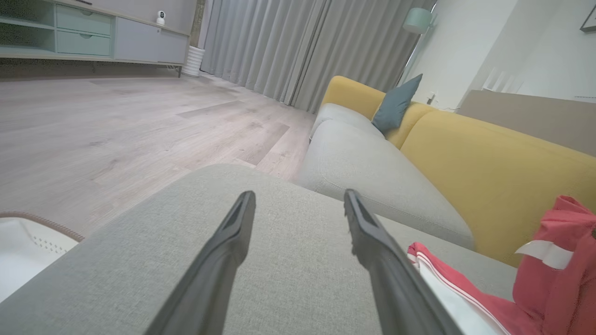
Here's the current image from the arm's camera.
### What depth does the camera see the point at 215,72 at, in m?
It's roughly 3.699 meters from the lens.

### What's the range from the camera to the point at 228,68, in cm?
364.7 centimeters or so.

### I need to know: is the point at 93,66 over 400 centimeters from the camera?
no

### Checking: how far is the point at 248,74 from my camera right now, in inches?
143.5 inches or so.

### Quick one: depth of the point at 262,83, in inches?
It's about 144.3 inches away.

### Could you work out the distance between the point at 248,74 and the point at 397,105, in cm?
I get 266.8 centimeters.

